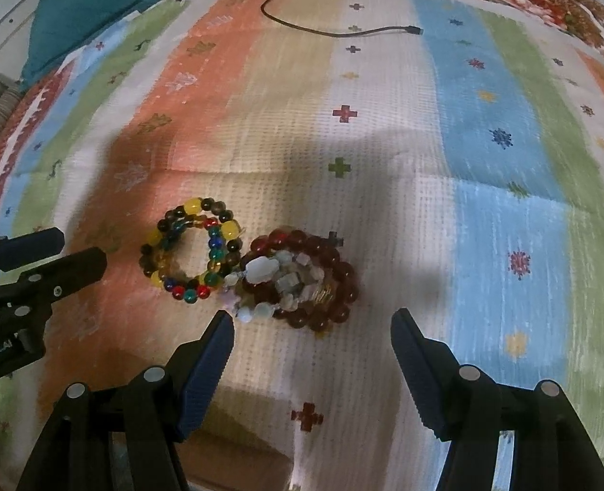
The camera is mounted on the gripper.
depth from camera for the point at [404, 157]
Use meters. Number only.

0.206

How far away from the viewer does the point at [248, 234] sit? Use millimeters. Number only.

206

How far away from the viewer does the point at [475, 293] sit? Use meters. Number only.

0.168

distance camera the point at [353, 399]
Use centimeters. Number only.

15.7

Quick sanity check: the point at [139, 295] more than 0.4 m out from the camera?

Nope

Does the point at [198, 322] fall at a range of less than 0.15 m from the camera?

Nope

